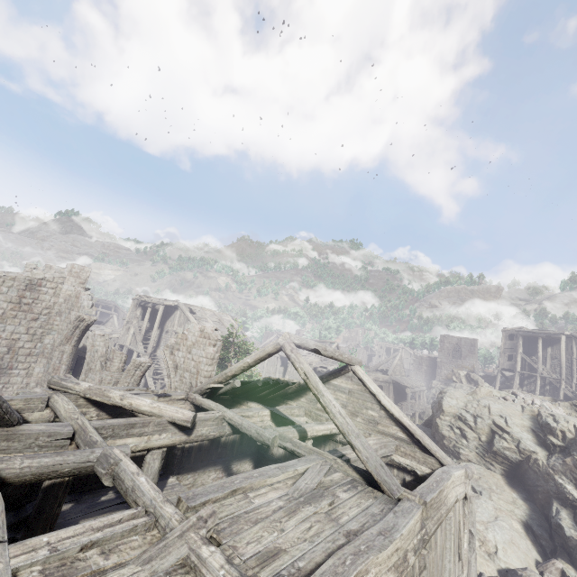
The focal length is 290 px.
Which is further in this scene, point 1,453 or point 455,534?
point 455,534

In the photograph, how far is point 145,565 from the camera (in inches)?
144

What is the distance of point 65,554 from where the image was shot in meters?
3.50

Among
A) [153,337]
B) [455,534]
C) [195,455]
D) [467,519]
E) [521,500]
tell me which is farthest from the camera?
[153,337]

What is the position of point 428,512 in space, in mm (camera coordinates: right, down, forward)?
(3221, 5148, 6629)

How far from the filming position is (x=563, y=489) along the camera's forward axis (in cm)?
1310

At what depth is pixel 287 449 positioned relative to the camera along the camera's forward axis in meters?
8.91

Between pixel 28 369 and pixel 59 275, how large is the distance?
6.77 meters

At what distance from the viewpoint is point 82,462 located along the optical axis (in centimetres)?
555

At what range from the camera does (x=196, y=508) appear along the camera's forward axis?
4793 millimetres

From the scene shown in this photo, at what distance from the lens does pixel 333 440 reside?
1253 centimetres

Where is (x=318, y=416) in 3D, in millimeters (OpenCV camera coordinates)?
(1383, 5883, 13211)

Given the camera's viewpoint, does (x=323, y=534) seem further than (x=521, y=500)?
No

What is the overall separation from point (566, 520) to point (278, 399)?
43.5ft

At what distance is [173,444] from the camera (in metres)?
8.80

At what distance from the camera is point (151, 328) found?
3422cm

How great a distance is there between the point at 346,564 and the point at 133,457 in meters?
9.32

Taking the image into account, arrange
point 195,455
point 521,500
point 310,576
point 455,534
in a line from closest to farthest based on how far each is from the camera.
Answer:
point 310,576, point 455,534, point 195,455, point 521,500

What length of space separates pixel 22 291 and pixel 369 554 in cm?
2466

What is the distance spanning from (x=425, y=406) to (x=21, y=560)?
4409cm

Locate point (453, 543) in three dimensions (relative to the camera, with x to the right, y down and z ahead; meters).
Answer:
(4.45, 6.89, 7.80)

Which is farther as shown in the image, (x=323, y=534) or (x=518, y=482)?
(x=518, y=482)

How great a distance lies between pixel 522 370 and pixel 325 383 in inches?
1528
